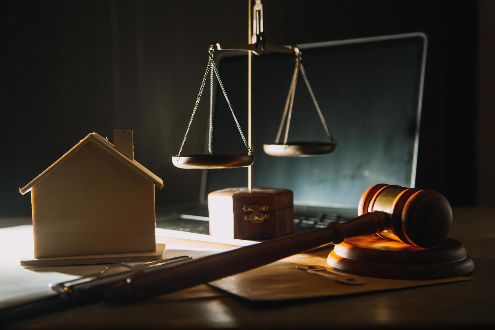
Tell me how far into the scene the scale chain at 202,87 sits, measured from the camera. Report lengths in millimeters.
661
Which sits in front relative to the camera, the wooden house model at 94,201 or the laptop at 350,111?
wooden house model
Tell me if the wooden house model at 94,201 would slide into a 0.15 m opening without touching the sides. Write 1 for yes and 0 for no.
1
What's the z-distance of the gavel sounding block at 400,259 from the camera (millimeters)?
521
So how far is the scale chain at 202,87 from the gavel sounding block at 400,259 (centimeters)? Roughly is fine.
24
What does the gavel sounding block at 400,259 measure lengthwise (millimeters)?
101
